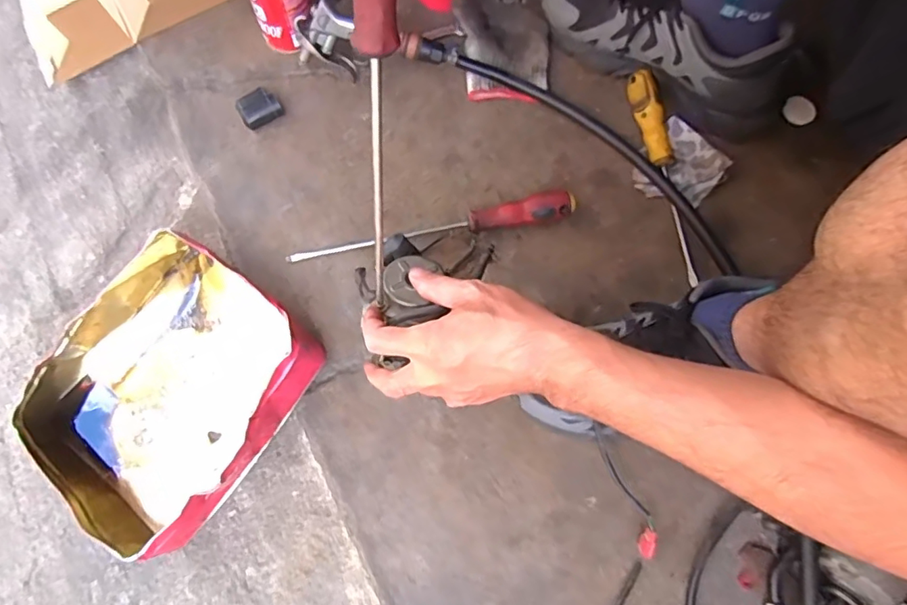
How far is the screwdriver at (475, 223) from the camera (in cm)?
54.9
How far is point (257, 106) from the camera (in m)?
0.59
